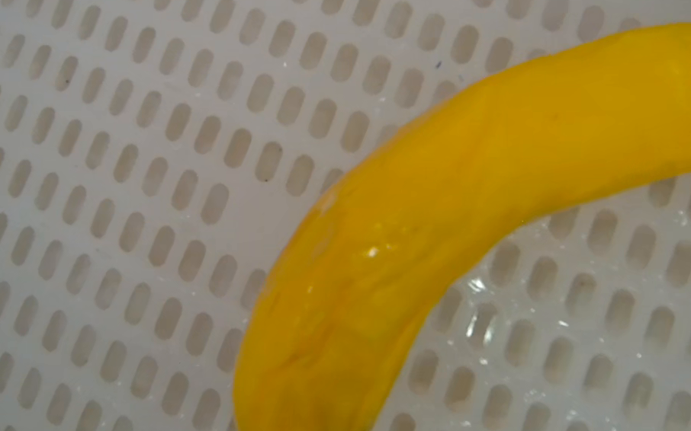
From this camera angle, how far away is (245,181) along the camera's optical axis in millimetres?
140

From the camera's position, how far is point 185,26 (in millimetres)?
145

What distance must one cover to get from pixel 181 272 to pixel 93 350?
0.104 ft

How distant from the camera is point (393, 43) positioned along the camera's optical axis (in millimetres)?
142

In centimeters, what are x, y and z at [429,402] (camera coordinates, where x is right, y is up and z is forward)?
(2.1, -4.4, 13.5)

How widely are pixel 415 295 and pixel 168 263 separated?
0.083 m

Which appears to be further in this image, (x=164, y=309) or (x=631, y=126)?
(x=164, y=309)

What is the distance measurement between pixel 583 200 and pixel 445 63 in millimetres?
63

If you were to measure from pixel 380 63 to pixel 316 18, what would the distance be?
0.022 m

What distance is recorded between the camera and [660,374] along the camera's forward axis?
13.4cm

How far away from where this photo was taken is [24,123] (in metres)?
0.145

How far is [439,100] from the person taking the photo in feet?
0.460

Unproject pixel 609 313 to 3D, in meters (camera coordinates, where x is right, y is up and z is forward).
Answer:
(0.065, -0.022, 0.135)

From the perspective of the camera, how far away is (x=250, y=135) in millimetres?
141

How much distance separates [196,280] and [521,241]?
0.285 ft

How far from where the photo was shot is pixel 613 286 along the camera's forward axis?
0.136m

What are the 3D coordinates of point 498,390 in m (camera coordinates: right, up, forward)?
(0.038, -0.041, 0.135)

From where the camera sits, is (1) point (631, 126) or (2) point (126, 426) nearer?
(1) point (631, 126)

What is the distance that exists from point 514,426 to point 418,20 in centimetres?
10.2

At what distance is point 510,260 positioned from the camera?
138 millimetres

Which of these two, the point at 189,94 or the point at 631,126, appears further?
the point at 189,94
